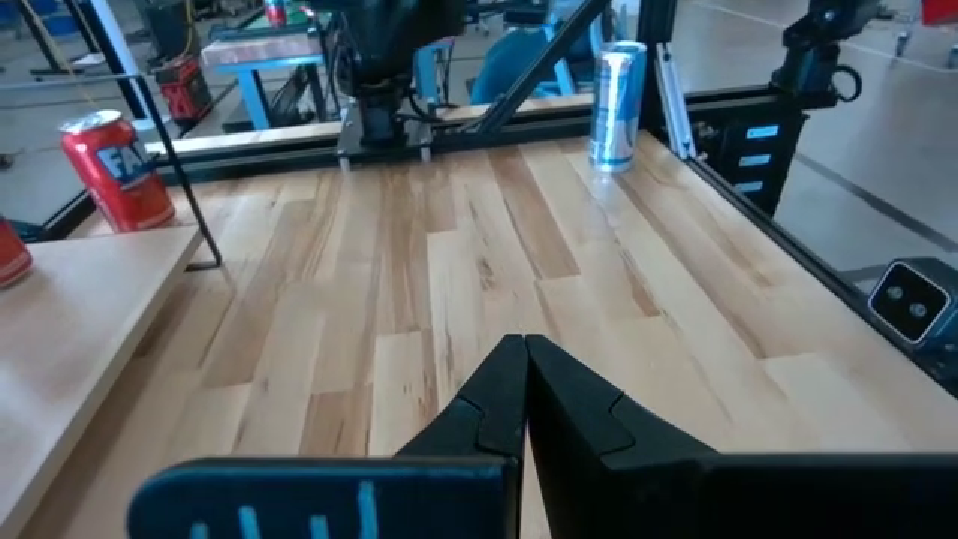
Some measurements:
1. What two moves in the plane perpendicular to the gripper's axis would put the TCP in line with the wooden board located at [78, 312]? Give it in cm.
Left by 30.9 cm, down by 9.2 cm.
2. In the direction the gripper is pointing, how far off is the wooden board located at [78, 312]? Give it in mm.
~225 mm.
